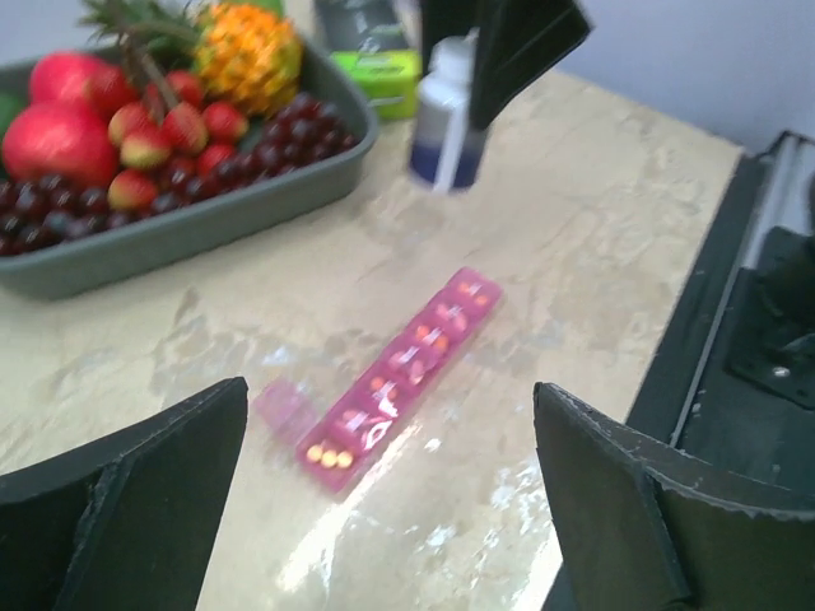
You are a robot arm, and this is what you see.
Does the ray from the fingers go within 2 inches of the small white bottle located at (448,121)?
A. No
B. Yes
B. Yes
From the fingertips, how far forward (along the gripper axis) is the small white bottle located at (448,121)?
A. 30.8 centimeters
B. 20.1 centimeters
B. 20.1 centimeters
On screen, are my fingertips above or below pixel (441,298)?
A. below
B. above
A. below
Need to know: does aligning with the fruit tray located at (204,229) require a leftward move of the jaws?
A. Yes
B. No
A. Yes
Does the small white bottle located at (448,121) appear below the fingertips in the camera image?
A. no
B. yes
A. no
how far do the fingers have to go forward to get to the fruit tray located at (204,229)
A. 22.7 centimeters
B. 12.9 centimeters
A. 22.7 centimeters
